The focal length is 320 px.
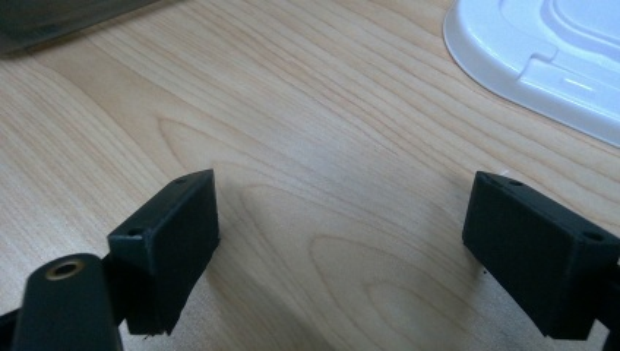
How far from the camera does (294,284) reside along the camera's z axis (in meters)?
0.094

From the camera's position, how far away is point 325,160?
0.114 m

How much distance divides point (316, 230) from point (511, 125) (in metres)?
0.086

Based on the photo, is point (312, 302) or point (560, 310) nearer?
point (560, 310)

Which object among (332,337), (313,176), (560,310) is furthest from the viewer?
(313,176)

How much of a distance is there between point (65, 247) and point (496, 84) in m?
0.167

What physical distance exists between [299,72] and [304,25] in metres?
0.030

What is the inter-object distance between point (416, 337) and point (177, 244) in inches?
2.68

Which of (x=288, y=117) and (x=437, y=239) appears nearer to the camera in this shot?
(x=437, y=239)

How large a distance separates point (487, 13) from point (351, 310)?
13.4 centimetres

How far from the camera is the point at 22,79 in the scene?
0.134 meters

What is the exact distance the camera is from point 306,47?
142mm

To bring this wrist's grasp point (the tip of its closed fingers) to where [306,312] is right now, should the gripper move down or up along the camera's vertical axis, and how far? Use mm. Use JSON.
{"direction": "down", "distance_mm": 31}

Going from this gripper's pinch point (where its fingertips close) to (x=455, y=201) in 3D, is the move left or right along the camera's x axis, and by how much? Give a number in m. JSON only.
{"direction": "right", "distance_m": 0.040}

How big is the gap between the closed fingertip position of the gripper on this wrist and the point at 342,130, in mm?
27

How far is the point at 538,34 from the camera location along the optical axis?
5.21 inches

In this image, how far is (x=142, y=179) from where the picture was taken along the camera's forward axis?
111 millimetres

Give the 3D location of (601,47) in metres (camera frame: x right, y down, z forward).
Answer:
(0.117, -0.052, 0.127)

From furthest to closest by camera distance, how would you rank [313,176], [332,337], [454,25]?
[454,25] → [313,176] → [332,337]

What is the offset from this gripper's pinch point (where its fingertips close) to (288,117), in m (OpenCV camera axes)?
(-0.017, -0.031, 0.011)

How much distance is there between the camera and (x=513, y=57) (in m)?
0.124

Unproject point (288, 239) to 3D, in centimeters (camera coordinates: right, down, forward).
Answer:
(-0.6, 2.0, 10.1)

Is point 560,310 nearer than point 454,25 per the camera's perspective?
Yes

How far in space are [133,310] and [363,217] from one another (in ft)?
0.225

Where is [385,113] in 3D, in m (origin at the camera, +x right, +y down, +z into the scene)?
(0.030, -0.025, 0.124)

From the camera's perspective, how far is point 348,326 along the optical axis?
8.9 cm

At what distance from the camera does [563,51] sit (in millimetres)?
126
